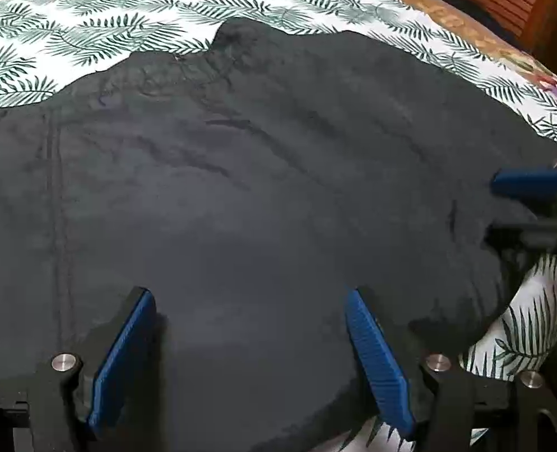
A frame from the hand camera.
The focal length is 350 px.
> For this image, determine the depth of the spot at (13, 161).
7.9 inches
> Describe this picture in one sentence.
A large piece of dark fabric, possibly a garment, lies on a white surface with a green leaf pattern, with blue-and-black gripper fingers at the bottom edge and another blurry blue-and-black part at the right.
> The spot at (226, 103) vs the spot at (101, 199), which is nearer the lens?
The spot at (101, 199)
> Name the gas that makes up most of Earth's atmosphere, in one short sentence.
Nitrogen makes up most of Earth's atmosphere.
> What is the depth value of the large black garment at (215, 191)?
7.7 inches
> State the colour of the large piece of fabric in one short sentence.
The fabric is black or very dark grey.
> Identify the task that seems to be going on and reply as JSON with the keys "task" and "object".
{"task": "handling cloth, possibly folding or flattening it", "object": "dark fabric"}
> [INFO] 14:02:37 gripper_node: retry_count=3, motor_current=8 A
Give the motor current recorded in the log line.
8 A
